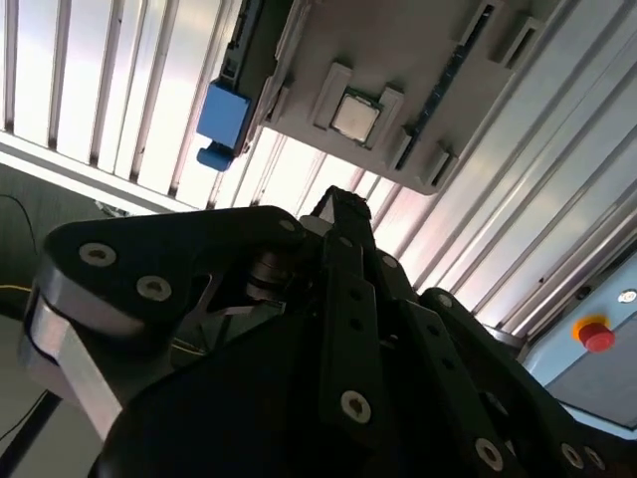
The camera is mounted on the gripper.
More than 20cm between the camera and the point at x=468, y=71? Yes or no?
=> yes
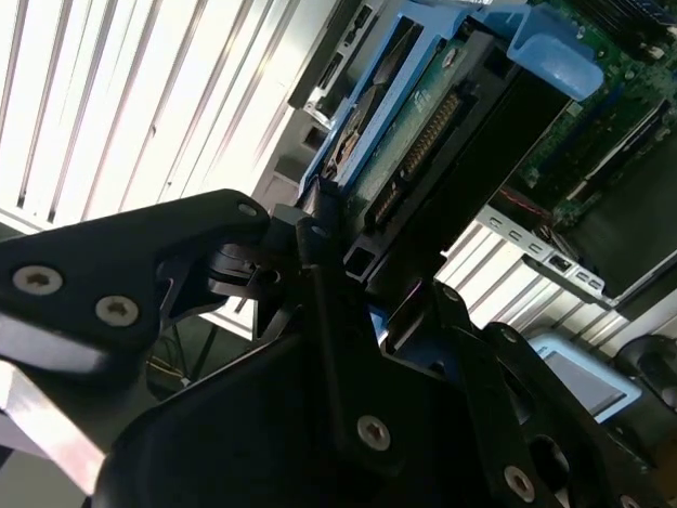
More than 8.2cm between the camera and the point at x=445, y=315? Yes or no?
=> yes
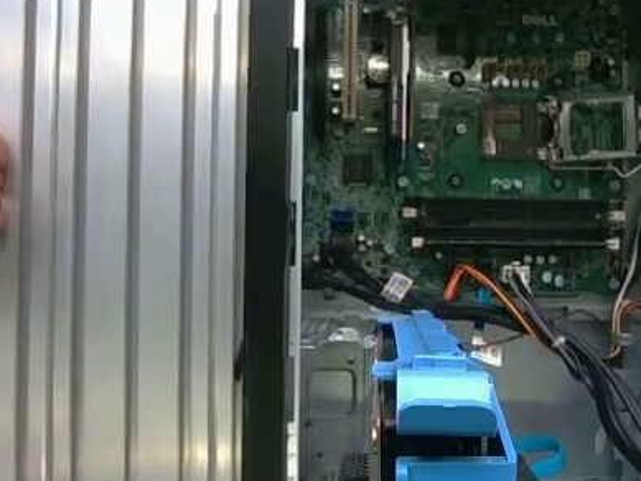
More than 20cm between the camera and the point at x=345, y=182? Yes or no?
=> yes
